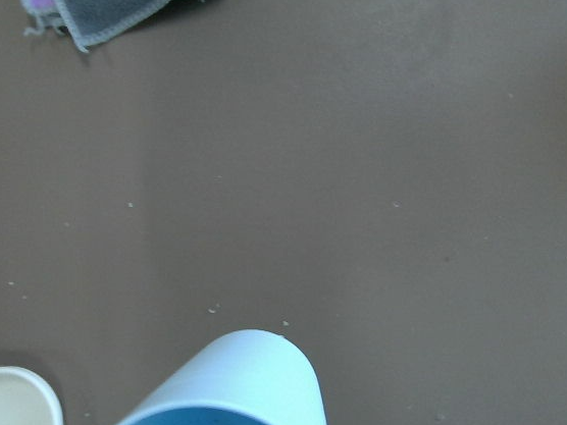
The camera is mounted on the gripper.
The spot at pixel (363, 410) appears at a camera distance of 10.9 inches.
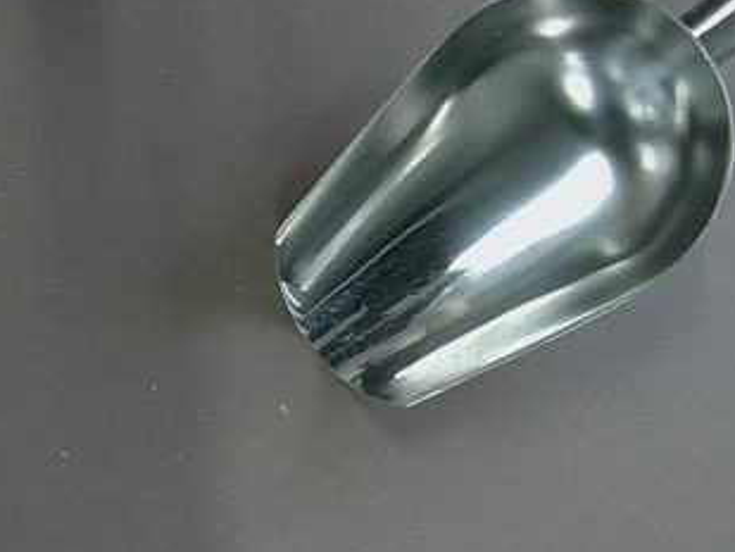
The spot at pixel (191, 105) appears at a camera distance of 14.6 inches.
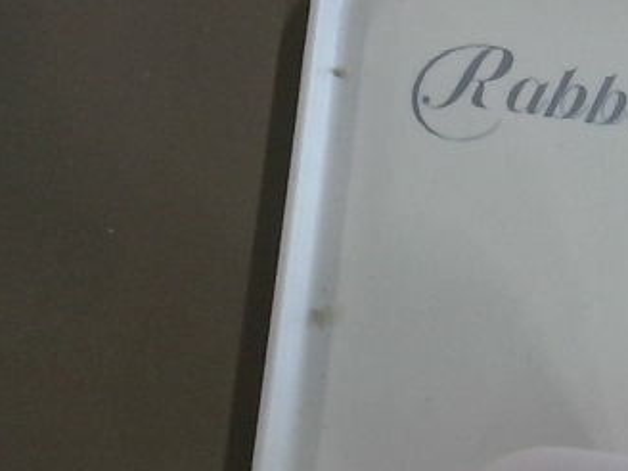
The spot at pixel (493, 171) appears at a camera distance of 9.1 inches.
